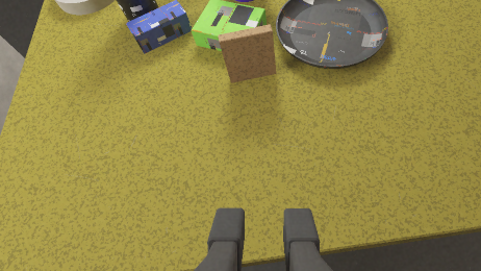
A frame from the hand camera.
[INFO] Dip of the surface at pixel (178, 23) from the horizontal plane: 89 degrees
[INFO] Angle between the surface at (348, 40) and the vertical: 90 degrees
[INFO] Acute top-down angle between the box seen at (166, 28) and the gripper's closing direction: 33 degrees
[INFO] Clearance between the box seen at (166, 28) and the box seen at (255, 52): 4 inches
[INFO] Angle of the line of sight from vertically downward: 29 degrees
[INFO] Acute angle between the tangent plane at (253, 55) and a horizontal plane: 90 degrees
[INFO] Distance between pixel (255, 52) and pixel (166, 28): 6 inches
